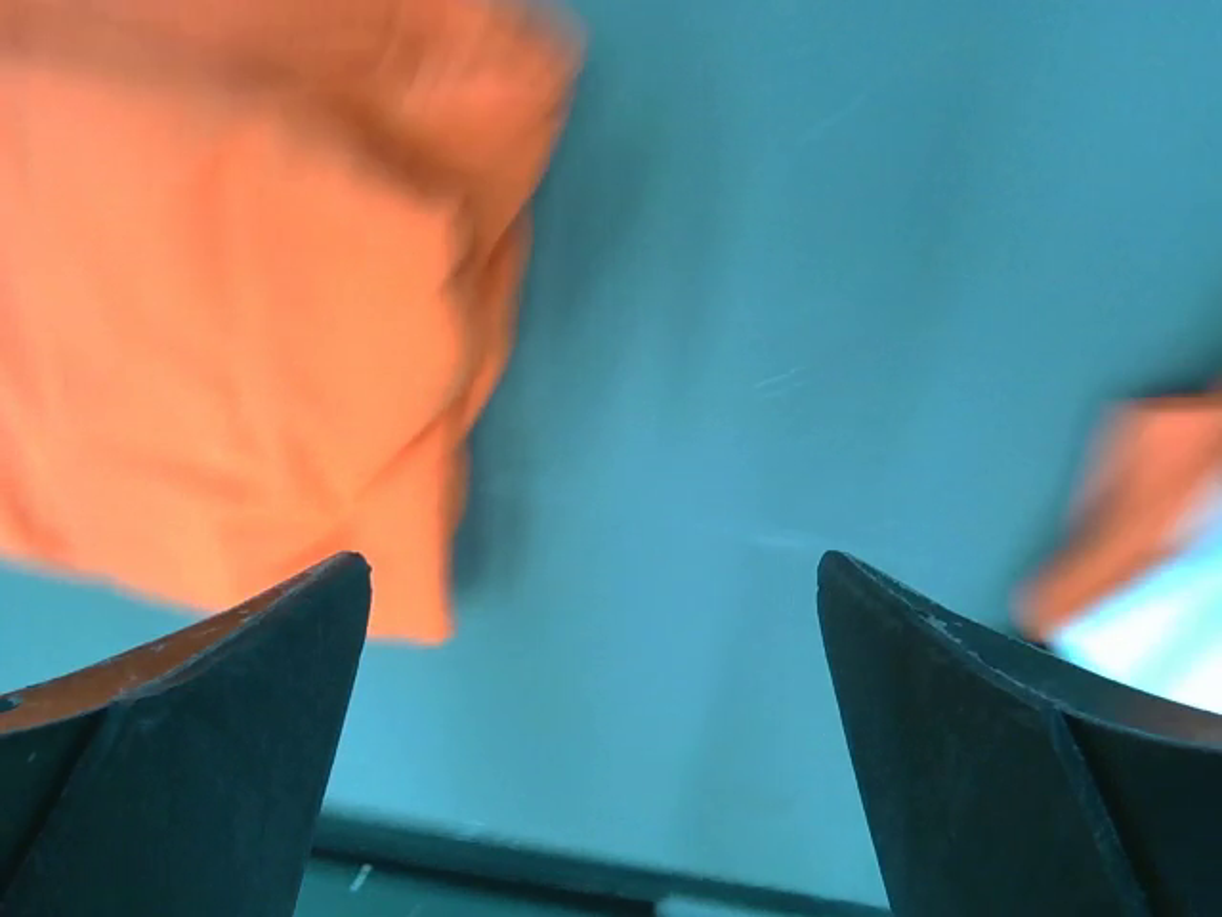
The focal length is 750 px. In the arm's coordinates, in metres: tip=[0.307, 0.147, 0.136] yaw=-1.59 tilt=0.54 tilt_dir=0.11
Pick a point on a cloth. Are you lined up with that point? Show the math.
Cloth: pixel (264, 230)
Spot straight below the gripper: (624, 398)
Error right in the picture ≈ -0.102 m
Error up in the picture ≈ 0.059 m
Picture right, in the arm's axes = (cos(yaw), sin(yaw)) = (cos(-1.59), sin(-1.59)) = (-0.019, -1.000)
Picture up, in the arm's axes = (-sin(yaw), cos(yaw)) = (1.000, -0.019)
Move = error right × picture right + error up × picture up = -0.102 × (-0.019, -1.000) + 0.059 × (1.000, -0.019) = (0.061, 0.101) m
Target = tip + move = (0.307, 0.147) + (0.061, 0.101) = (0.368, 0.248) m
Length of the move = √(0.061² + 0.101²) = 0.118 m
Lined up (within 0.02 m)? 0.118 ≥ 0.02, so no
